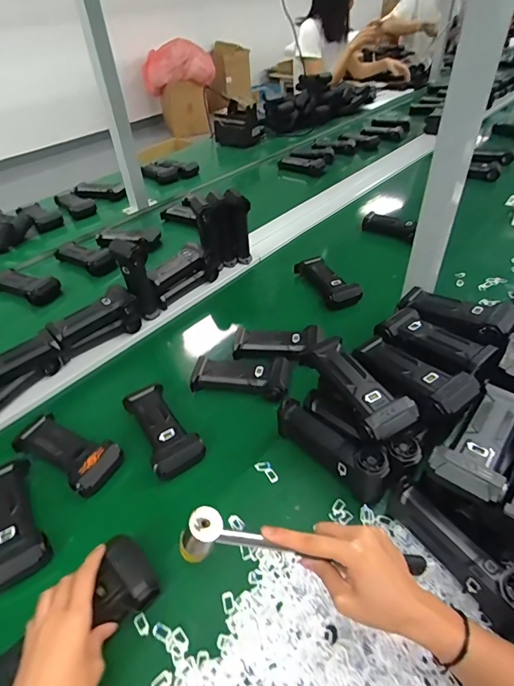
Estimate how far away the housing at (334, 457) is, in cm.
51.0
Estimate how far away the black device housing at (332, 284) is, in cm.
83.1
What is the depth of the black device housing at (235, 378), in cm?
65.4
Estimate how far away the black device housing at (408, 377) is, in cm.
51.8
